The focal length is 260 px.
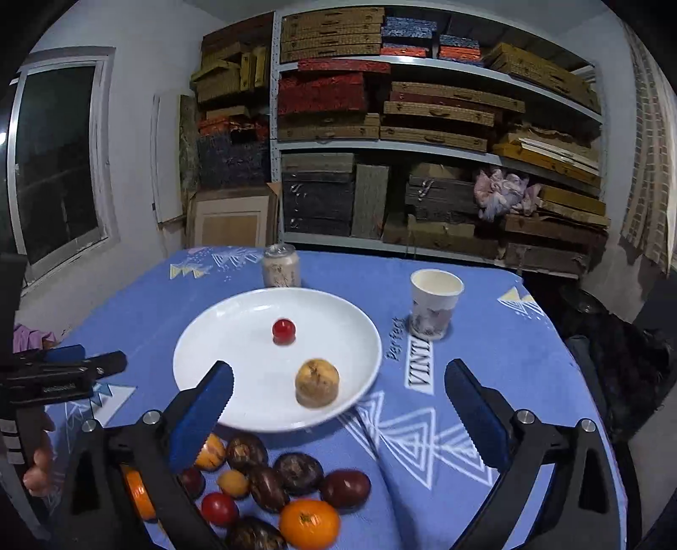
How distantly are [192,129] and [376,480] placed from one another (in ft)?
6.25

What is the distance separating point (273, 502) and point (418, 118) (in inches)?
54.93

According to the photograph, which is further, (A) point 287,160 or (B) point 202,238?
(B) point 202,238

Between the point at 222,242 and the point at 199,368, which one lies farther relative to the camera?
the point at 222,242

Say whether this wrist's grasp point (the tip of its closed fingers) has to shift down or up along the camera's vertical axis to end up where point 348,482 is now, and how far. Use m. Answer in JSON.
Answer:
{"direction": "down", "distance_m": 0.111}

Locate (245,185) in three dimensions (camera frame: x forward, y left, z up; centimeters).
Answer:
(134.5, 54.1, 59.1)

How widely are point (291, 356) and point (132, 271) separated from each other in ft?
4.57

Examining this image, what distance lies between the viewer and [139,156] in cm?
98.4

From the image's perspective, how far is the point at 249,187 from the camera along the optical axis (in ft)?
4.28

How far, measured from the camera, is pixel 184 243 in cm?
150.2

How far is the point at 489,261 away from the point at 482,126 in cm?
70.4

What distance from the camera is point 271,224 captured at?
1.33m

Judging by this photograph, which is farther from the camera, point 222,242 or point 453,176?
point 222,242

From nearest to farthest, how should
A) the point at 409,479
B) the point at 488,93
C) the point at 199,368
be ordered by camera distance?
the point at 409,479, the point at 199,368, the point at 488,93

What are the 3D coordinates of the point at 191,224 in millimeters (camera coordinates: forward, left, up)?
(1411, 932, 408)

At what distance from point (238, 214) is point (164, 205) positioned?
512 mm

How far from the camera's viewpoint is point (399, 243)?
4.331ft

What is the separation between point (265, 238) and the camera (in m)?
1.34

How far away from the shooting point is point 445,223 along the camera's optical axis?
1.21m

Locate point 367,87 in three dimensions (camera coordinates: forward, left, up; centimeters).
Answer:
(97.3, -12.9, 96.5)

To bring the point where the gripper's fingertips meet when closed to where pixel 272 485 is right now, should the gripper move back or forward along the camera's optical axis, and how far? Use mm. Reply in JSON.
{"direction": "forward", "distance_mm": 22}

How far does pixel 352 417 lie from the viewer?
251 mm

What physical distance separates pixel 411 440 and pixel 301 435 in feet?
0.36

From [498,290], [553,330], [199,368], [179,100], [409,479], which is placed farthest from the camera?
[179,100]

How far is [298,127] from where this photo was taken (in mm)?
1141

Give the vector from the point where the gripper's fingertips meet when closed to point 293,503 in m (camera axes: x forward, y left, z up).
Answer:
(0.013, 0.035, -0.122)

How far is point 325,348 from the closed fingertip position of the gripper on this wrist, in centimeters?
21.3
